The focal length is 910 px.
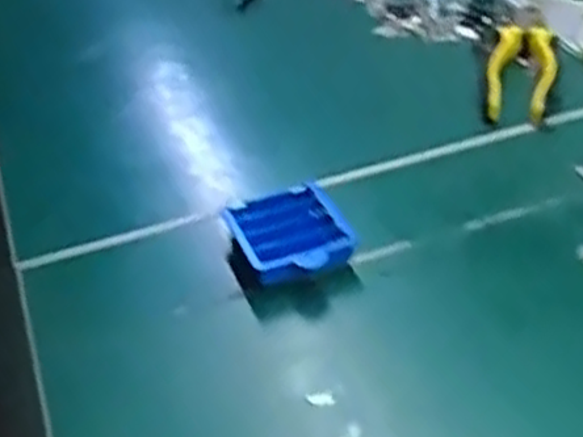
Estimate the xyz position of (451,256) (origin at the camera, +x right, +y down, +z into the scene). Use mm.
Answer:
(94, 22, 541)

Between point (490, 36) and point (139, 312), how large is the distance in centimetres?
37.7

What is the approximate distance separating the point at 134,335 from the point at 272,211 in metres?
0.113

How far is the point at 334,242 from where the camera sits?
20.50 inches

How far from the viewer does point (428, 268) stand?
53.6cm

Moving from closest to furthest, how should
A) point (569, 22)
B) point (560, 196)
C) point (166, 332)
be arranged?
point (166, 332) → point (560, 196) → point (569, 22)

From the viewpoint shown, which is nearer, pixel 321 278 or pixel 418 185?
pixel 321 278

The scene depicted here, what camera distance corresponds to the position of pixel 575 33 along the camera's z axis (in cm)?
72.6

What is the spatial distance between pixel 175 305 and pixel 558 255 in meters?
0.225

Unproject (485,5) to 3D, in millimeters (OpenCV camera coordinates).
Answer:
(163, -180, 777)

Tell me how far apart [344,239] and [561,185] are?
166 millimetres

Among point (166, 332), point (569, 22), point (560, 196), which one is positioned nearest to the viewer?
point (166, 332)

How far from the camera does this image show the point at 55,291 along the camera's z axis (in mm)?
555

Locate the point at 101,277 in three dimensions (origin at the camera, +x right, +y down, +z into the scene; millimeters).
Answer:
(-117, 36, 553)

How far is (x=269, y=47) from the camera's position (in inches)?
30.50

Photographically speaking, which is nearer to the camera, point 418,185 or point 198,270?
point 198,270

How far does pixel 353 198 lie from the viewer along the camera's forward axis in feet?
1.986

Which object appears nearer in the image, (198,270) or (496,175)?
(198,270)

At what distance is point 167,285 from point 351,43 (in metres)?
0.327

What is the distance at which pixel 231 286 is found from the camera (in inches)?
20.72

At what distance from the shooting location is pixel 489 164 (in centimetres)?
61.7

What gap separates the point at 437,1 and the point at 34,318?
0.445 meters

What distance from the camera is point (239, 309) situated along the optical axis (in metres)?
0.523
